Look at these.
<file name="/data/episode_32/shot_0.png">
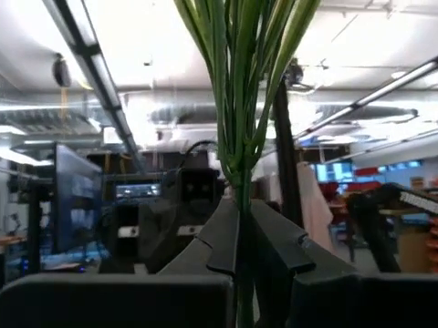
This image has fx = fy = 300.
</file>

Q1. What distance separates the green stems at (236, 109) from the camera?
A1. Depth: 0.10m.

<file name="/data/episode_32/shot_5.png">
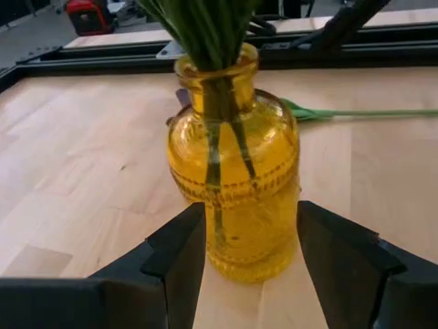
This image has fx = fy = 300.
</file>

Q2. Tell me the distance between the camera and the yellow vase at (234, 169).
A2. It's roughly 0.12m from the lens.

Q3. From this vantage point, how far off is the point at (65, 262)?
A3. Looks like 0.21m.

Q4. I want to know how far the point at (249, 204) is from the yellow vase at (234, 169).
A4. 0.02m

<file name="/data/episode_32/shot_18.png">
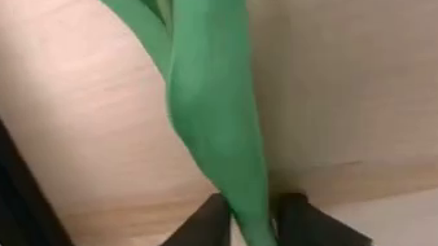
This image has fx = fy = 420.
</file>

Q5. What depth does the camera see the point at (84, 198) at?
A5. Roughly 0.12m.

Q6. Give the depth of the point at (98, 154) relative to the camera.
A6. Close to 0.11m.

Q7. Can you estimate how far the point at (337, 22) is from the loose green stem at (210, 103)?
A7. Just about 0.03m.

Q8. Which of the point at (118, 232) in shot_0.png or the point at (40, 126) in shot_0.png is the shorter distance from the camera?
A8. Going with the point at (118, 232) in shot_0.png.

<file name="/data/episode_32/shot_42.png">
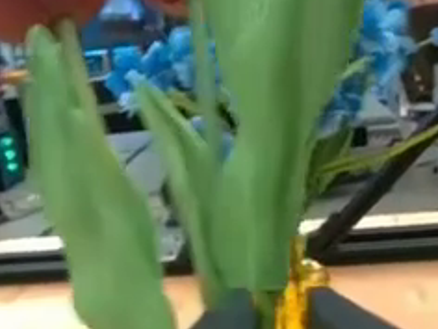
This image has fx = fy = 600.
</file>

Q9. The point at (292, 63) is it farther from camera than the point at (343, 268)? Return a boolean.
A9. false

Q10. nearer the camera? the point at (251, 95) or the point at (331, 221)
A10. Closer: the point at (251, 95)

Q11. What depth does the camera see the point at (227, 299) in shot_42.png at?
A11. Estimated at 0.10m.

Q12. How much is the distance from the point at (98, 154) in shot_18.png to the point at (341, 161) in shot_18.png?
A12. Looks like 0.06m.

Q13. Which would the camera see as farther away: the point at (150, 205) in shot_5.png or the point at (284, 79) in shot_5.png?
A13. Farther: the point at (284, 79) in shot_5.png

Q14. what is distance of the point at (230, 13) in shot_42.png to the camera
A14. Roughly 0.11m from the viewpoint.

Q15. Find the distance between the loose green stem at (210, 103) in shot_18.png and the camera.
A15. I'd say 0.09m.

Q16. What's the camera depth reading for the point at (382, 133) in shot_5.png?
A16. Looks like 0.25m.

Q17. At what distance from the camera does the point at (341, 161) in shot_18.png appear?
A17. 0.10m from the camera.

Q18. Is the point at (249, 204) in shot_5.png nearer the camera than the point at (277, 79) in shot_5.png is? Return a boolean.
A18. true

